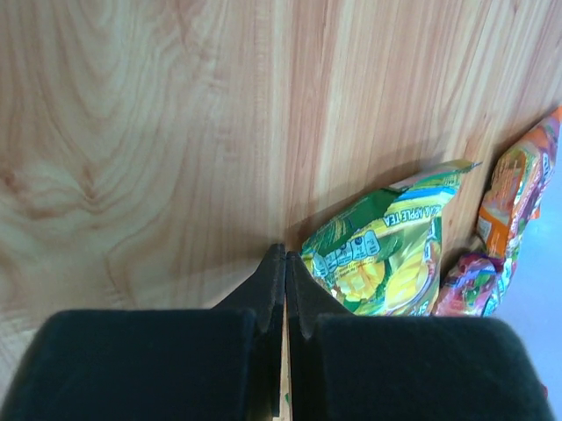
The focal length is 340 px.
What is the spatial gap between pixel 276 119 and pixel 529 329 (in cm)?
62.0

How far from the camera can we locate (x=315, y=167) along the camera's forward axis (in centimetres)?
14.8

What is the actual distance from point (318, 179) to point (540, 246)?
0.50m

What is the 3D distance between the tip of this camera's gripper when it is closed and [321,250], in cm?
1.6

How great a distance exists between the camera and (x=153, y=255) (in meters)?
0.11

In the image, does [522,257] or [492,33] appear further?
[522,257]

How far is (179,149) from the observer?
0.339 ft

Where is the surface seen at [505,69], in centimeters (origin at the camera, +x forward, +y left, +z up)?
(24.2, -15.7, 10.3)

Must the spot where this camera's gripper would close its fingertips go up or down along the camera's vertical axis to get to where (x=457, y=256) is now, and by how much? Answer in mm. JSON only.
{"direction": "down", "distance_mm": 26}

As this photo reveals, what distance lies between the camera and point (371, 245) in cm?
16.2

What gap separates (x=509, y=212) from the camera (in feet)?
0.98

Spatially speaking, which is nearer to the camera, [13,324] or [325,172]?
[13,324]

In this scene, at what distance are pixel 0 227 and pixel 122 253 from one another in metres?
0.03

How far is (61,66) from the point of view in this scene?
3.01 inches

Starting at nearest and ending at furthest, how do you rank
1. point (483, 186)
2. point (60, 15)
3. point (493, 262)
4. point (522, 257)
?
point (60, 15) → point (483, 186) → point (493, 262) → point (522, 257)

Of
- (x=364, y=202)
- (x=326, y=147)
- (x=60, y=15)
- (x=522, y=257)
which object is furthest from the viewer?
(x=522, y=257)

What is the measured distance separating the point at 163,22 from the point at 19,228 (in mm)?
63

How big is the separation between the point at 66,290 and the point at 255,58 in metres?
0.09

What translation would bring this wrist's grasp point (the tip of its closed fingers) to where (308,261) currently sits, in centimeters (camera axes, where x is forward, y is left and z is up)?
(-0.3, -1.0, -0.2)

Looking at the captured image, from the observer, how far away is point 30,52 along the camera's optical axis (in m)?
0.07

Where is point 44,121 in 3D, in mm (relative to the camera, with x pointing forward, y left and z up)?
(78, 56, 21)

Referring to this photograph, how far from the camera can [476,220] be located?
0.34m

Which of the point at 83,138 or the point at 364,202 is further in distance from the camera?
the point at 364,202

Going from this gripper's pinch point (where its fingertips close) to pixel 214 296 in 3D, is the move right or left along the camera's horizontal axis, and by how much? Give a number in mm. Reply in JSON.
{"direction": "left", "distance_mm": 28}

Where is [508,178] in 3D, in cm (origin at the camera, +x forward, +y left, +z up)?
(28.9, -19.0, 3.0)

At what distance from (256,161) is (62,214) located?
0.06m

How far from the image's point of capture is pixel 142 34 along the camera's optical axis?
0.09 metres
